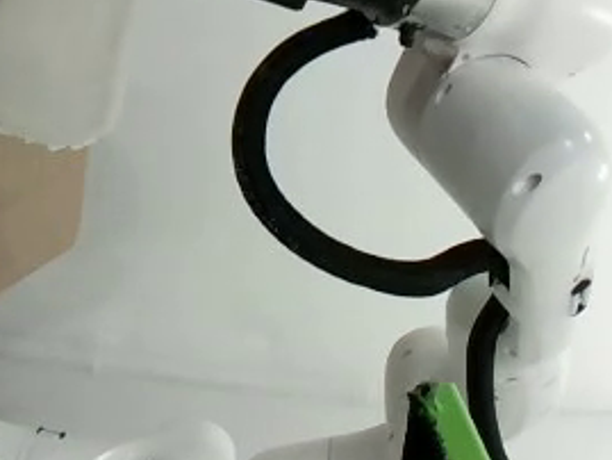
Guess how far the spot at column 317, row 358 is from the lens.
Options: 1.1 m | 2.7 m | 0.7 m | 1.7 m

1.7 m

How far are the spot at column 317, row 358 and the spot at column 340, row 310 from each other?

0.1 m.

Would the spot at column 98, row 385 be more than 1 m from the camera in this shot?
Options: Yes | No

Yes

